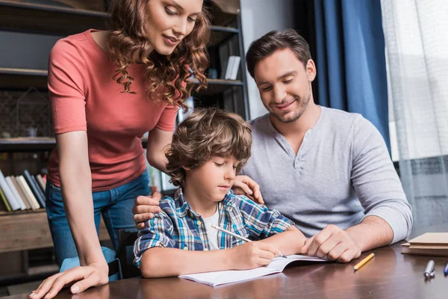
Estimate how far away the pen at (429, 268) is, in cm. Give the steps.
Opposite edges: (429, 260), (429, 278)
Physical size across the line of sight ≈ 3.2 cm
Apparent size = 278 − 260 = 18 px
Focal length ≈ 460 px
Distance from the camera = focal length × physical size ÷ apparent size = 460 × 3.2 ÷ 18 = 81.8 cm
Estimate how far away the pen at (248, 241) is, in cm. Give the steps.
Opposite edges: (211, 225), (286, 257)
Physical size across the line of sight ≈ 17.8 cm
Apparent size = √((286 − 211)² + (257 − 225)²) = 82 px
Distance from the camera = focal length × physical size ÷ apparent size = 460 × 17.8 ÷ 82 = 99.9 cm
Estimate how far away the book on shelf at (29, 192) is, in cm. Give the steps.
Opposite edges: (18, 175), (37, 209)
Physical size across the line of sight ≈ 24.1 cm
Apparent size = √((37 − 18)² + (209 − 175)²) = 39 px
Distance from the camera = focal length × physical size ÷ apparent size = 460 × 24.1 ÷ 39 = 284.3 cm
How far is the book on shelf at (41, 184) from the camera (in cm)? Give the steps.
Opposite edges: (37, 174), (44, 192)
Physical size across the line of sight ≈ 12.4 cm
Apparent size = √((44 − 37)² + (192 − 174)²) = 19 px
Distance from the camera = focal length × physical size ÷ apparent size = 460 × 12.4 ÷ 19 = 300.2 cm
